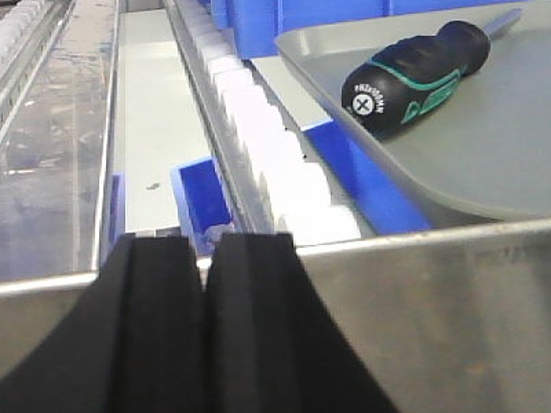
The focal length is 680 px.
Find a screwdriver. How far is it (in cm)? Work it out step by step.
Position in the image: (416, 73)
Endpoints: (418, 35), (453, 93)
Span in pixels = √((453 - 418)² + (93 - 35)²) = 68 px
Real span ≈ 2.8 cm
Distance = focal length × real span / span in pixels = 680 × 2.8 / 68 = 28.0 cm
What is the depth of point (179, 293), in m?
0.095
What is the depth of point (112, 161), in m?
0.286
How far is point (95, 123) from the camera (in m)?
0.275
